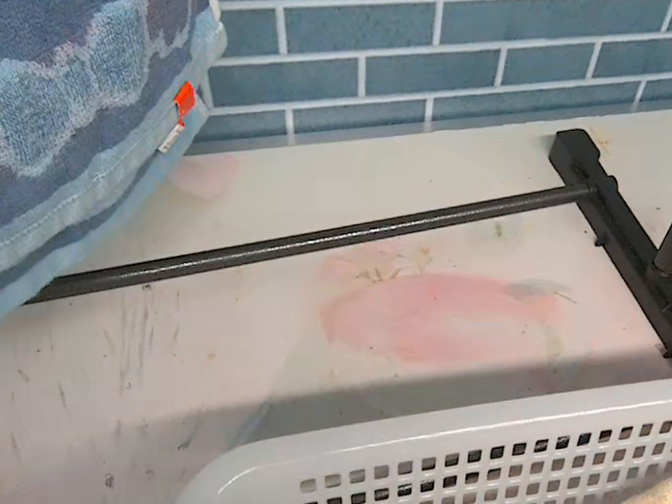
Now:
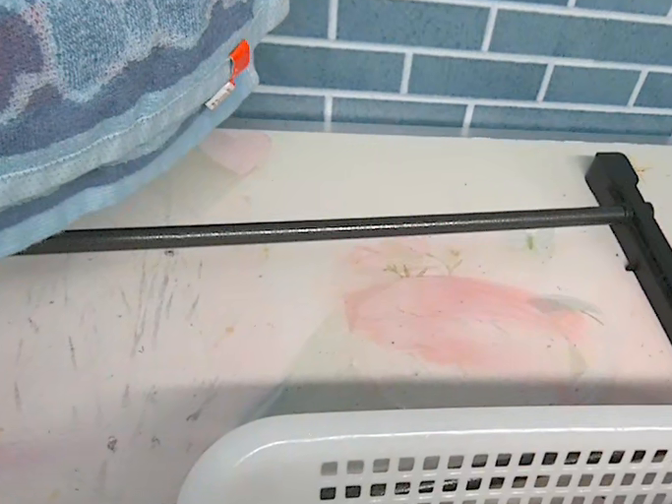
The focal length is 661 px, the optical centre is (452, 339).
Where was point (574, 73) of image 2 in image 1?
[528, 53]
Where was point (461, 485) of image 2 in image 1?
[438, 484]
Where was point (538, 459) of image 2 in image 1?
[508, 451]
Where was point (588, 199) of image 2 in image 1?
[553, 179]
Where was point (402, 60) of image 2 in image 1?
[356, 64]
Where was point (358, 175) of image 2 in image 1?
[324, 185]
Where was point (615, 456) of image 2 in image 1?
[582, 438]
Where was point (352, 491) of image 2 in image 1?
[334, 503]
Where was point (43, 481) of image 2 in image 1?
out of view
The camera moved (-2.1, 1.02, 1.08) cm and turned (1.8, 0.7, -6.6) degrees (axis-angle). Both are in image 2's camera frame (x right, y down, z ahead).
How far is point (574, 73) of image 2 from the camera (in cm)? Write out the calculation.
Same point in image 1: (528, 53)
Lens distortion: small, but non-square pixels can throw off triangulation
Estimated depth ≈ 56.7 cm
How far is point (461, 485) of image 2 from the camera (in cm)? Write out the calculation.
Same point in image 1: (438, 484)
Lens distortion: small, but non-square pixels can throw off triangulation
Estimated depth ≈ 28.1 cm
